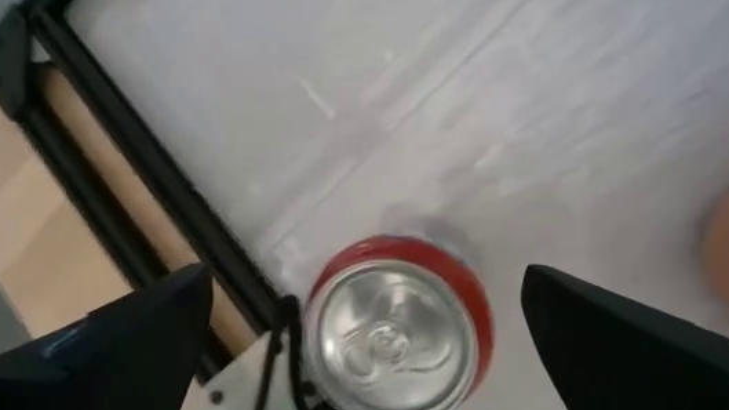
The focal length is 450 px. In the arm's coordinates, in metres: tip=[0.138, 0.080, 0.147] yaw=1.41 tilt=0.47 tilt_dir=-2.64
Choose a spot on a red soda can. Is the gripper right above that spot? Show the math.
Red soda can: at (398, 338)
Spot straight below the gripper: (380, 267)
Error right in the picture ~ 0.006 m
Error up in the picture ~ -0.023 m
Picture right, in the arm's axes = (cos(yaw), sin(yaw)) = (cos(1.41), sin(1.41)) = (0.160, 0.987)
Picture up, in the arm's axes = (-sin(yaw), cos(yaw)) = (-0.987, 0.160)
Move = error right * picture right + error up * picture up = 0.006 * (0.160, 0.987) + (-0.023) * (-0.987, 0.160) = (0.024, 0.002) m
Goal = tip + move = (0.138, 0.080) + (0.024, 0.002) = (0.162, 0.082) m
Distance to move = sqrt(0.024**2 + 0.002**2) = 0.024 m
Lined up (within 0.02 m)? 0.024 >= 0.02, so no
